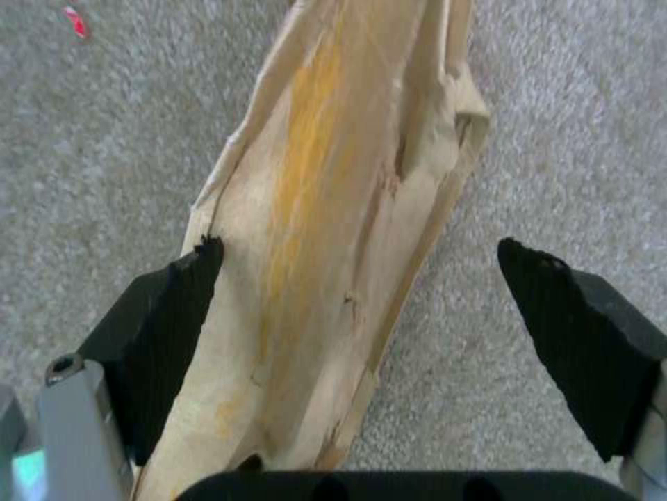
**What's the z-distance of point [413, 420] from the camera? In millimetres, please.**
about 148 millimeters

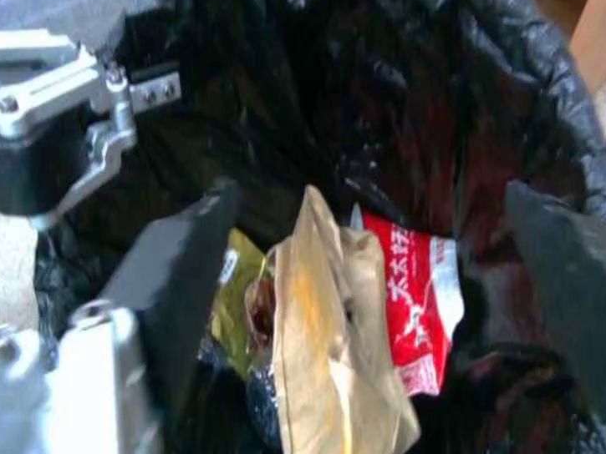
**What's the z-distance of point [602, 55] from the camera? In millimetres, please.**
about 554 millimeters

